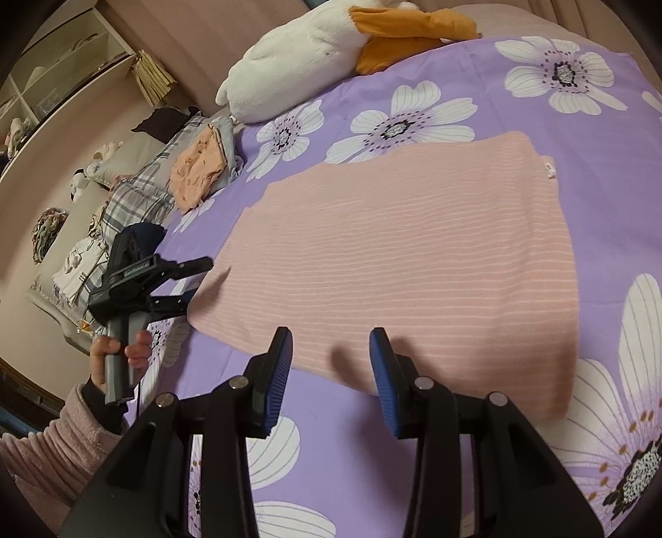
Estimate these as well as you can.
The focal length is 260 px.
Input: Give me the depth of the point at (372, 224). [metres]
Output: approx. 0.219 metres
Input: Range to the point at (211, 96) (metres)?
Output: approx. 1.217 metres
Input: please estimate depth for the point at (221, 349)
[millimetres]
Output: approx. 243 millimetres
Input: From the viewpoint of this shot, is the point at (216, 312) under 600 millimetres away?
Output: yes
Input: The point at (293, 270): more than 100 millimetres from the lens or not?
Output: yes
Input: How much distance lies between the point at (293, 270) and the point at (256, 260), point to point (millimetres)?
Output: approx. 66 millimetres
